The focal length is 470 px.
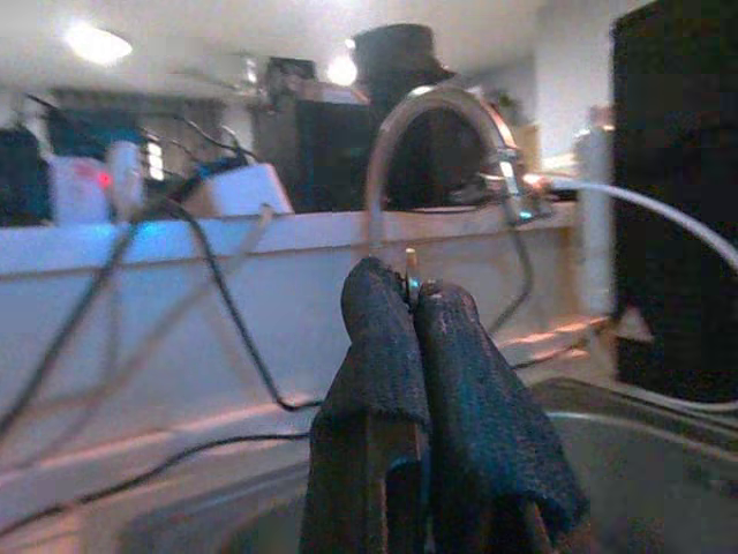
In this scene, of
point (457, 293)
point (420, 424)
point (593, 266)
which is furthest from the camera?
point (593, 266)

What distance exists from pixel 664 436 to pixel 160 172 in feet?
1.750

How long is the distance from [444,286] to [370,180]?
0.353 meters

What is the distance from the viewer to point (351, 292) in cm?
9.3

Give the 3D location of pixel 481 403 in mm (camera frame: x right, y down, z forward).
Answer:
(15, 17, 63)

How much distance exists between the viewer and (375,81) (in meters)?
0.619

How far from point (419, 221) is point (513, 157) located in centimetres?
21.4

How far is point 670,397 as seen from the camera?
50.4cm

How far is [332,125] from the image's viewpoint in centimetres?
54.9

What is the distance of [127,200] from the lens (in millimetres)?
391

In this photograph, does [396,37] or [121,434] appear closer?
[121,434]

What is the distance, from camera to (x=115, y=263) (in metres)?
0.372

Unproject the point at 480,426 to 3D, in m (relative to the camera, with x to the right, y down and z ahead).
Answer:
(0.014, 0.019, 0.061)

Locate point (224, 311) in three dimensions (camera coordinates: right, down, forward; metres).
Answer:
(-0.136, 0.029, 0.428)

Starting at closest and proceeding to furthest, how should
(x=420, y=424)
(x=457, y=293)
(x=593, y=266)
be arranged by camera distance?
(x=420, y=424)
(x=457, y=293)
(x=593, y=266)

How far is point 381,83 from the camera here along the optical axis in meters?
0.617

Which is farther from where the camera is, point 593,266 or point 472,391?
point 593,266

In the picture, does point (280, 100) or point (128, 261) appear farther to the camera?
point (280, 100)

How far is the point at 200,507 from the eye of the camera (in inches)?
14.68

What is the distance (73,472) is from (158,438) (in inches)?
2.61

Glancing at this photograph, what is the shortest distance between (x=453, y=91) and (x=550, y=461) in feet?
1.165

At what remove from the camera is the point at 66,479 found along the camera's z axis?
37.6 cm
